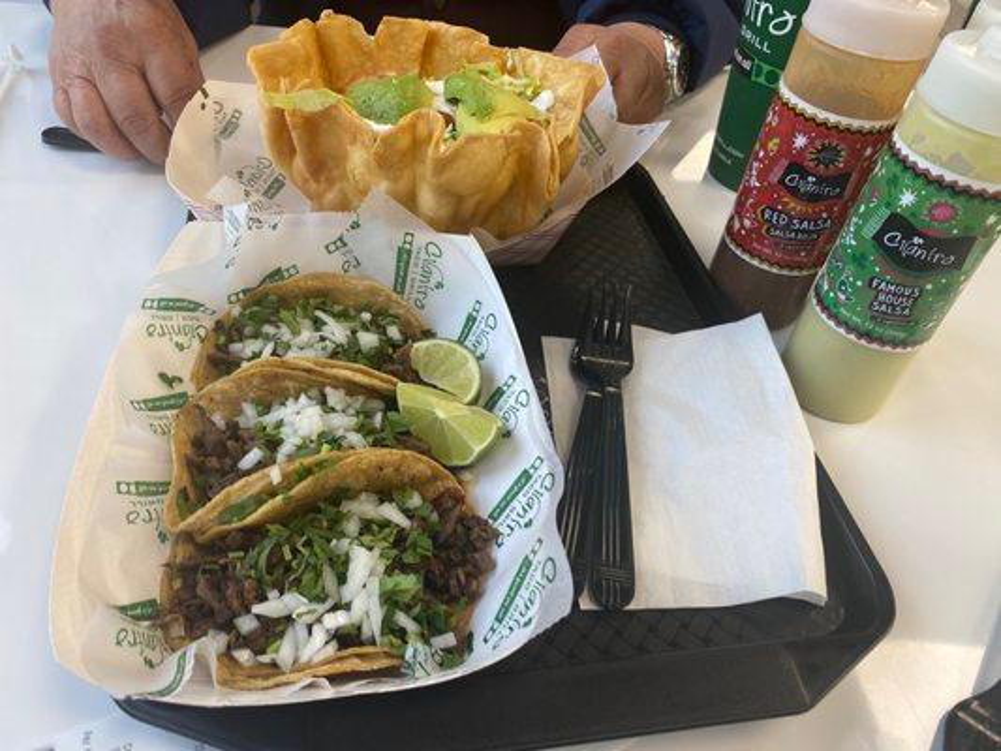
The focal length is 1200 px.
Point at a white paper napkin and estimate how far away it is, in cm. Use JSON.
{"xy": [712, 466], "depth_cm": 58.2}
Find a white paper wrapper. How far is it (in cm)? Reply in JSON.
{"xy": [149, 404], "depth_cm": 57.1}
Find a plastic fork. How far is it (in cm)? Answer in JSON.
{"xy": [607, 453], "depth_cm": 57.9}
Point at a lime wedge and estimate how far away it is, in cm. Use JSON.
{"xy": [447, 425], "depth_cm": 56.9}
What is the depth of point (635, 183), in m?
0.742
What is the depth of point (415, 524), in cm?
55.3
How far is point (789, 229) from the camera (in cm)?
60.1
